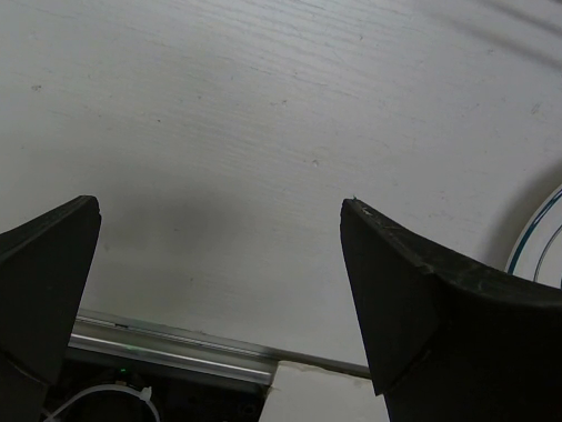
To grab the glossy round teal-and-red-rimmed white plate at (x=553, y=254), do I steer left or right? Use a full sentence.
With the gripper as reference, the glossy round teal-and-red-rimmed white plate sits to the right.
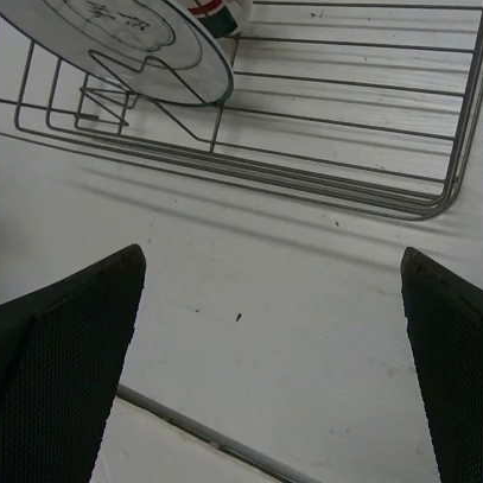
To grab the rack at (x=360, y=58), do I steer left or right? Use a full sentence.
With the gripper as reference, the rack sits to the right.
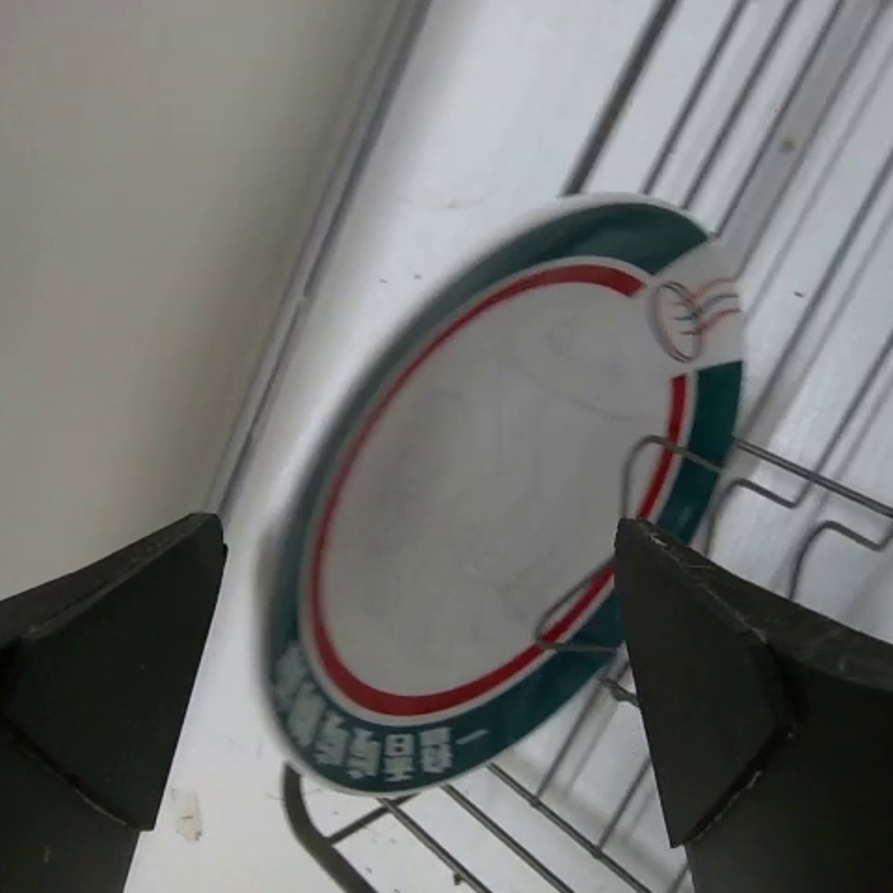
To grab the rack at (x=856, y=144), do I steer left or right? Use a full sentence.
With the gripper as reference, the rack sits to the right.
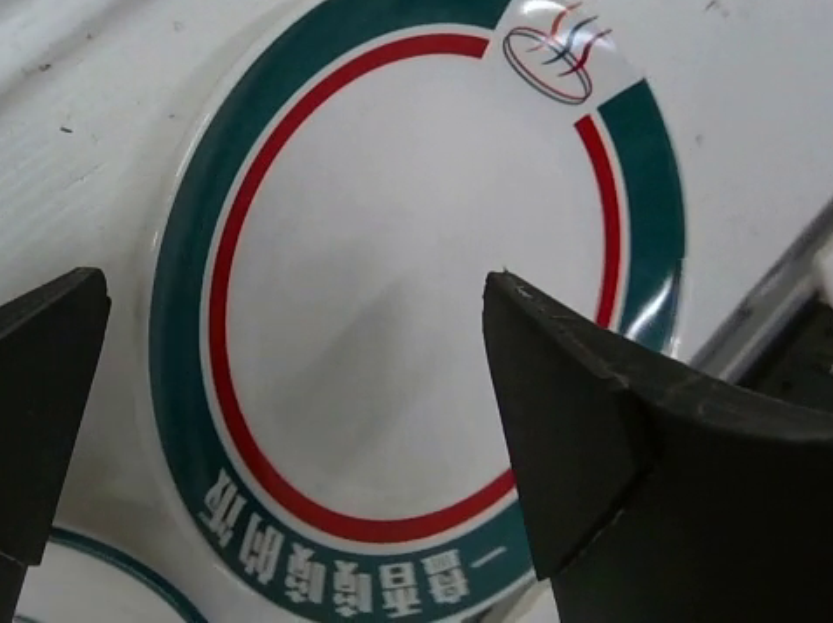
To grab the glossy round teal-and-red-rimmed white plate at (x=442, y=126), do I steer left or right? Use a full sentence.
With the gripper as reference, the glossy round teal-and-red-rimmed white plate at (x=442, y=126) sits to the right.
